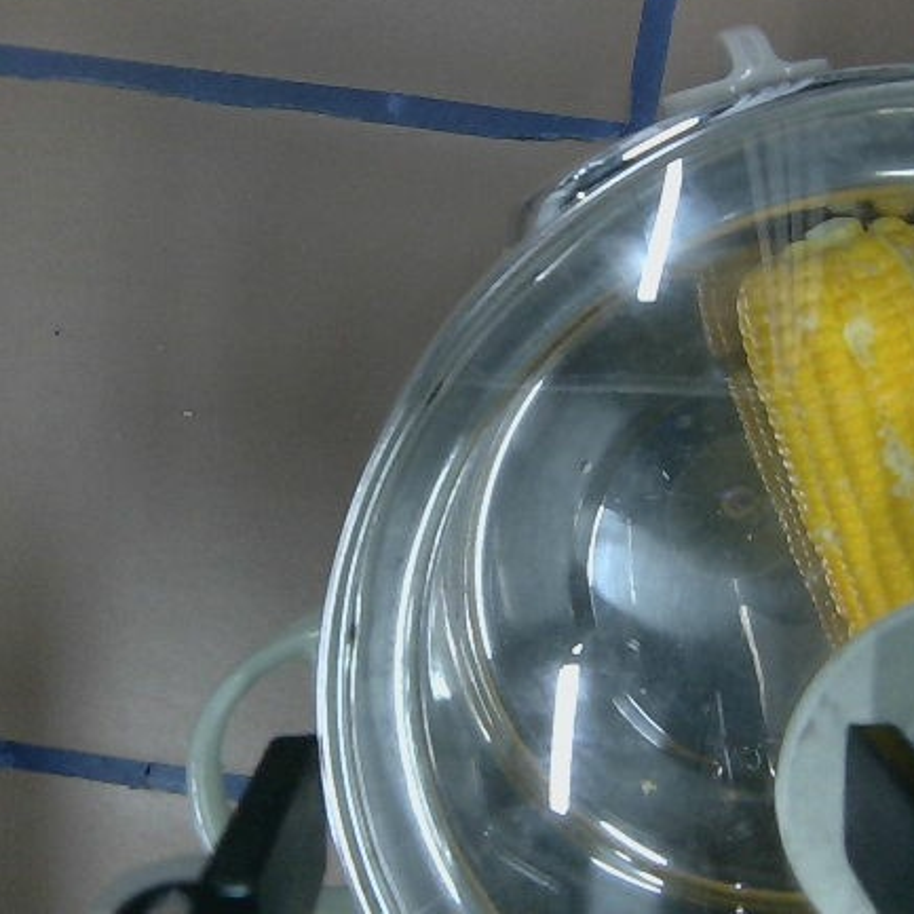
Operator: How far is the corn beyond where the jaws currently end, along the gripper axis (millimetres)? Digits only.
Robot: 70
Operator: Tell me the sideways offset of the corn relative to the end effector. Give it in millimetres. Digits only. Use signs: + is left.
Robot: -69
Operator: wrist cam: the corn above or below the jaws' center line, how far
Give it in millimetres. Digits only. Positive means down.
Robot: -52
